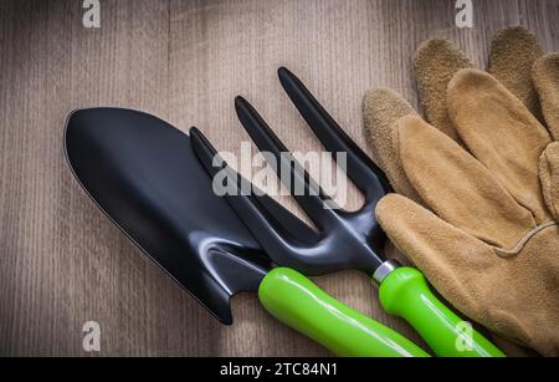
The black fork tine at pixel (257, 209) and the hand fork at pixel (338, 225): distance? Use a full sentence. As the crow flies, the black fork tine at pixel (257, 209) to the hand fork at pixel (338, 225) is 49 mm.
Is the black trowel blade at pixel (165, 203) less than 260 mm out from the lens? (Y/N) N
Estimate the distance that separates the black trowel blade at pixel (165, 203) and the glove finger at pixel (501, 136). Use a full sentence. The direct distance between the black trowel blade at pixel (165, 203) and the glove finger at pixel (501, 136) works out to 207 mm.
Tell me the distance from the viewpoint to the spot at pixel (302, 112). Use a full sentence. From the viewpoint of this photo, the spot at pixel (302, 112) is 492 mm away.
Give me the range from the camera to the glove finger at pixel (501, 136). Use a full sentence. The glove finger at pixel (501, 136) sits 480 mm from the camera.
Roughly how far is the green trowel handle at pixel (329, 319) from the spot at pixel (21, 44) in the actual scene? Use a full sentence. The distance of the green trowel handle at pixel (329, 319) from the spot at pixel (21, 44) is about 264 mm.
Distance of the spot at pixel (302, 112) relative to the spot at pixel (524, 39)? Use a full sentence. The Euclidean distance from the spot at pixel (524, 39) to the spot at pixel (302, 112) measures 143 mm.
